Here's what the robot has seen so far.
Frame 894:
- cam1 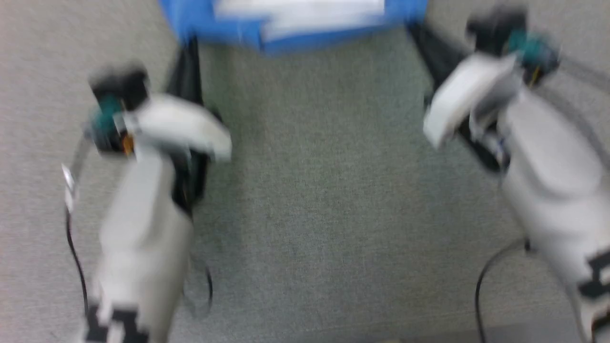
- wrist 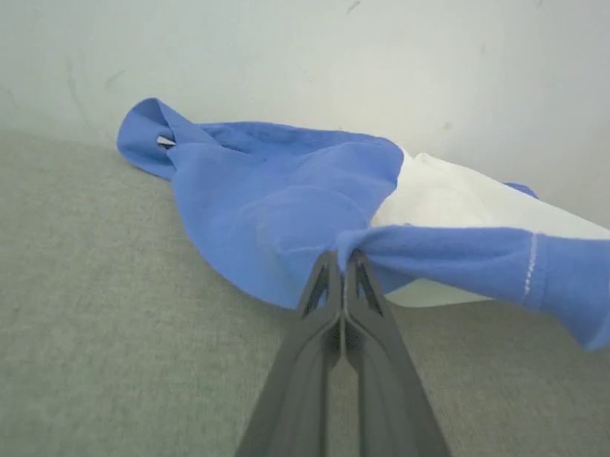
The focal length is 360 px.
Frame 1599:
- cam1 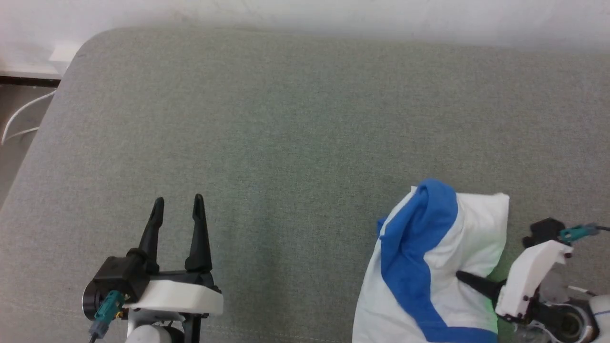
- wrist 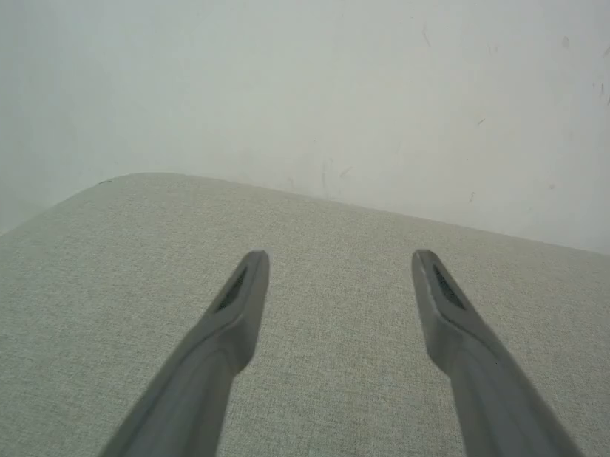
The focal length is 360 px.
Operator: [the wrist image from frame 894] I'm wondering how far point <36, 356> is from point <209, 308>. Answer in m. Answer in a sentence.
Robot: As the crow flies, point <209, 308> to point <36, 356> is 0.070 meters.
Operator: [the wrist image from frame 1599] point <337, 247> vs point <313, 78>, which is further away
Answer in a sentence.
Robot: Of the two, point <337, 247> and point <313, 78>, the farther is point <313, 78>.
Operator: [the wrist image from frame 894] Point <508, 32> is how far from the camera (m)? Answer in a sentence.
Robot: The depth of point <508, 32> is 0.337 meters.
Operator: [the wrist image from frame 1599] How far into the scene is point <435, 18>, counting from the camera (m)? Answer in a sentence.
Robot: Seen from the camera, point <435, 18> lies at a depth of 0.497 meters.
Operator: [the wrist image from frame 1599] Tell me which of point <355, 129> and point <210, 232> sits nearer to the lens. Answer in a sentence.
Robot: Of point <355, 129> and point <210, 232>, the lower depth value goes to point <210, 232>.
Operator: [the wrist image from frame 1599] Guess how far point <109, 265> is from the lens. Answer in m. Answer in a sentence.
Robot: Point <109, 265> is at a depth of 0.349 meters.
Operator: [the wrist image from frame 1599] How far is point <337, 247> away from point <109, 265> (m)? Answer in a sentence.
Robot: The distance separating point <337, 247> and point <109, 265> is roughly 0.213 meters.
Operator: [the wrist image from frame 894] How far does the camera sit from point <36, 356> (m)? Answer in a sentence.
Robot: Point <36, 356> lies at roughly 0.161 meters from the camera.
